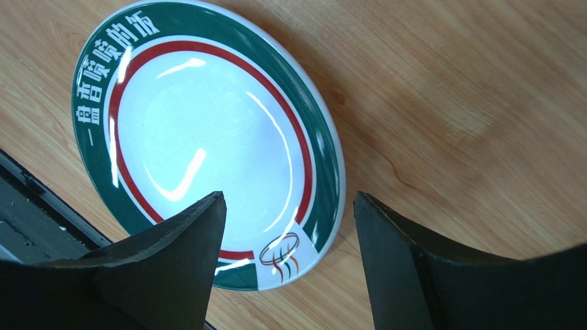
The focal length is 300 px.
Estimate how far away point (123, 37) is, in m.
0.169
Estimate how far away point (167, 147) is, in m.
0.209
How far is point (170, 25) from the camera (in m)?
0.158
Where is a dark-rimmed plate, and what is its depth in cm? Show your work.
Pixel: (207, 137)
Endpoints: (77, 60), (341, 220)
Span in pixels = sqrt((341 - 77)^2 + (220 - 60)^2) = 309 px
Real span ≈ 18.9 cm
Depth = focal length * real span / span in pixels = 300 * 18.9 / 309 = 18.3 cm
